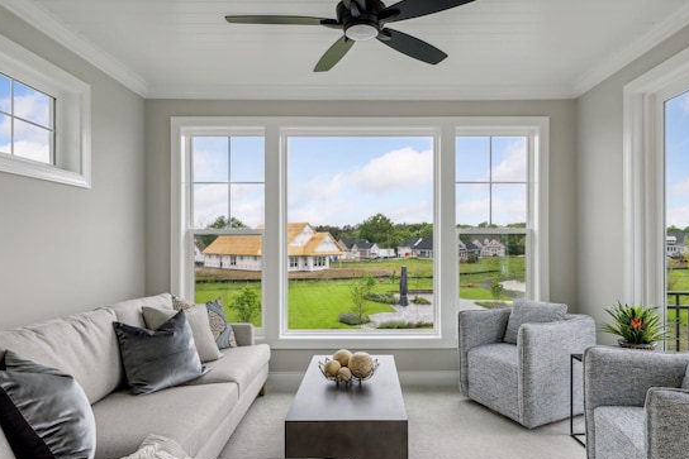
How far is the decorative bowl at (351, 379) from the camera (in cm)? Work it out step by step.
Edges: (317, 367), (379, 366)
Physical span ≈ 36.9 cm
Span in pixels = sqrt((379 - 317)^2 + (367 - 366)^2) = 62 px
Focal length ≈ 450 px
Depth = focal length * physical span / span in pixels = 450 * 36.9 / 62 = 267.8 cm
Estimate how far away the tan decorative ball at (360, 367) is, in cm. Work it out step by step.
Edges: (347, 365), (375, 365)
Physical span ≈ 16.9 cm
Span in pixels = 375 - 347 = 28 px
Depth = focal length * physical span / span in pixels = 450 * 16.9 / 28 = 271.6 cm
